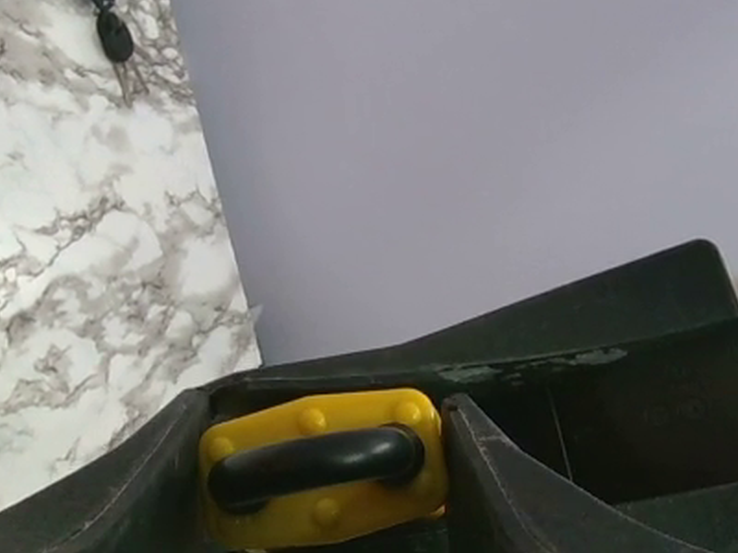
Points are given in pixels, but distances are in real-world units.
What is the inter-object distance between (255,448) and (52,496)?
0.037 m

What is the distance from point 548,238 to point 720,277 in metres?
0.533

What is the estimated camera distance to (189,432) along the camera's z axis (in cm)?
11.7

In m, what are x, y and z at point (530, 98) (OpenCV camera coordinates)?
(0.144, -0.158, 0.656)

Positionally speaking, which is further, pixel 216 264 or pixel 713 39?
pixel 216 264

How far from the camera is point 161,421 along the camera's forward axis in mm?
121

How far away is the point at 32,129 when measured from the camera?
1.586 ft

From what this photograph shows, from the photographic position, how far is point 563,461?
180 mm

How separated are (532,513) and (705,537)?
8.2 cm

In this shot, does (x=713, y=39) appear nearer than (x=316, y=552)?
No

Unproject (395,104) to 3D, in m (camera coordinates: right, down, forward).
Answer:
(0.025, -0.161, 0.688)

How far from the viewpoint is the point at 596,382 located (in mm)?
180

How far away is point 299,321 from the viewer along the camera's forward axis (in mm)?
786

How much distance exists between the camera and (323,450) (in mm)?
115

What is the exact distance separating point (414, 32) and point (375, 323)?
0.950 ft

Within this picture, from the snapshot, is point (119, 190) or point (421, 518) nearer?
point (421, 518)

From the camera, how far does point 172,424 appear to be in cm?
11.8

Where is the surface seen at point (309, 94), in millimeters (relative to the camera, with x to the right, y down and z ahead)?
(-58, -174, 706)

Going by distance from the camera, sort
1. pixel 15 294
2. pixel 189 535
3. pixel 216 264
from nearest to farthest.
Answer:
1. pixel 189 535
2. pixel 15 294
3. pixel 216 264

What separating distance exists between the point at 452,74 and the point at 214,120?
0.800 feet

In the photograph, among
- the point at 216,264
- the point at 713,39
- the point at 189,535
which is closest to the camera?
the point at 189,535

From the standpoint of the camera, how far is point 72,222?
0.511 meters
